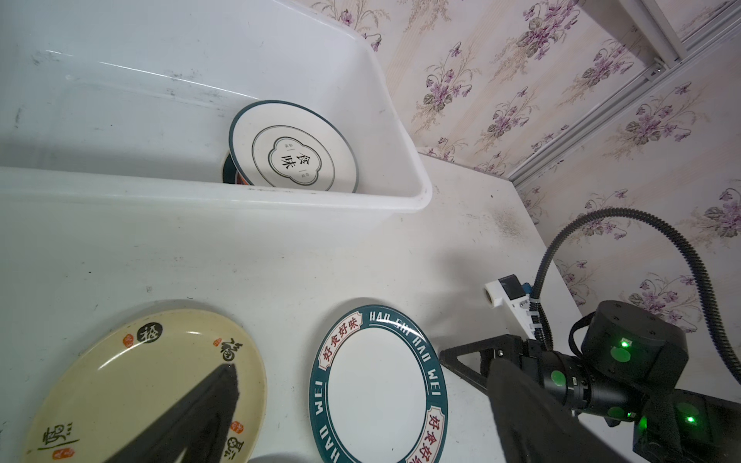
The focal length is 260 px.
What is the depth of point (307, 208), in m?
0.209
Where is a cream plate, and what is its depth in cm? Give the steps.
Location: (289, 150)
Endpoints: (229, 140), (351, 149)
Size in the image = √((351 - 229)² + (149 - 140)²) = 122 px
Physical size ≈ 17.4 cm
Depth = focal length · physical size / size in the image = 260 · 17.4 / 122 = 37.1 cm
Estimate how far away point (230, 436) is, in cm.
22.5
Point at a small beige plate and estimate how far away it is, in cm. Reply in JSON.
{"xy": [140, 370], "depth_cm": 21.7}
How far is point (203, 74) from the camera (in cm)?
37.8
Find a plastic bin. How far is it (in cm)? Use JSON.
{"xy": [127, 81], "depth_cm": 33.9}
